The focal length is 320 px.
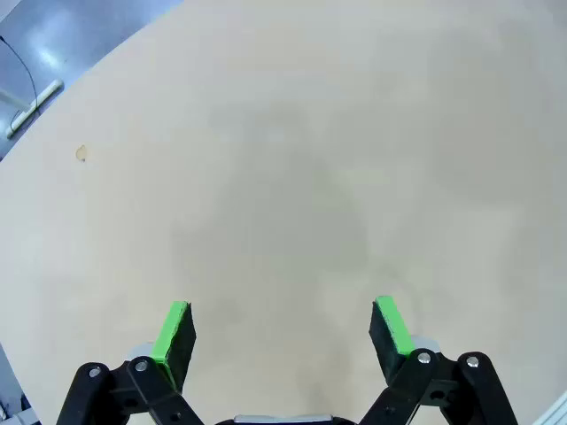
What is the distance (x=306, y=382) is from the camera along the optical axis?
239mm

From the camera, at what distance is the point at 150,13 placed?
1.364 metres

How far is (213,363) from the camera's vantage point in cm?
24.9

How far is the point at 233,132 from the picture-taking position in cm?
27.1

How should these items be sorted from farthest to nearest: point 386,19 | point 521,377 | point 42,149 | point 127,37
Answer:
point 127,37 → point 42,149 → point 386,19 → point 521,377

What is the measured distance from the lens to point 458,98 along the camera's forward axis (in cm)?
25.2

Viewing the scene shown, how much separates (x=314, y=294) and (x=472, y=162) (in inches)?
7.01

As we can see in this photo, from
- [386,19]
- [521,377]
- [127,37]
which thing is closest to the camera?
[521,377]

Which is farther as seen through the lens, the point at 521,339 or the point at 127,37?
the point at 127,37

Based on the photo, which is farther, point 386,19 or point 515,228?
point 386,19

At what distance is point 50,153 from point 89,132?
0.063 metres

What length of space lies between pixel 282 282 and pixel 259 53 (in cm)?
21.0

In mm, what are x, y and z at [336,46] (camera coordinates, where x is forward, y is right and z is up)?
(271, 51, 162)

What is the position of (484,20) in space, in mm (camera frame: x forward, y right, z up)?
(259, 227, 221)

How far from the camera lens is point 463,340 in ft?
0.747

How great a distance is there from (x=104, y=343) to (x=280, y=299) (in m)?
0.180

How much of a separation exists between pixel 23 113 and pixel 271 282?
1.943 metres

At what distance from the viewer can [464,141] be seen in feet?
0.811

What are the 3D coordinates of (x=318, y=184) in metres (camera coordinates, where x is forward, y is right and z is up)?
(0.257, 0.030, 0.027)

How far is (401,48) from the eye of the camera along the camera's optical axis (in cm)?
26.4

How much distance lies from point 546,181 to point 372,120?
0.185 m

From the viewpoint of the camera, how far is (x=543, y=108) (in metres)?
0.240
